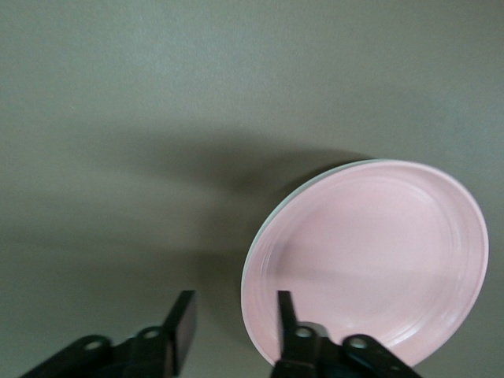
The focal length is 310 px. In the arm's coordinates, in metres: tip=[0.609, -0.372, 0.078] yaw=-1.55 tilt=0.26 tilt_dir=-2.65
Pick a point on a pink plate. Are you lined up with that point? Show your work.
Pink plate: at (376, 246)
Where the gripper would land: (228, 238)
Error right in the image ≈ 0.121 m
Error up in the image ≈ -0.013 m
Image right, in the arm's axes = (cos(yaw), sin(yaw)) = (cos(-1.55), sin(-1.55)) = (0.021, -1.000)
Image up, in the arm's axes = (-sin(yaw), cos(yaw)) = (1.000, 0.021)
Move = error right × image right + error up × image up = 0.121 × (0.021, -1.000) + (-0.013) × (1.000, 0.021) = (-0.010, -0.121) m
New position = tip + move = (0.609, -0.372) + (-0.010, -0.121) = (0.599, -0.493) m
Distance to move = √((-0.010)² + (-0.121)²) = 0.121 m
Lined up (within 0.02 m)? 0.121 ≥ 0.02, so no
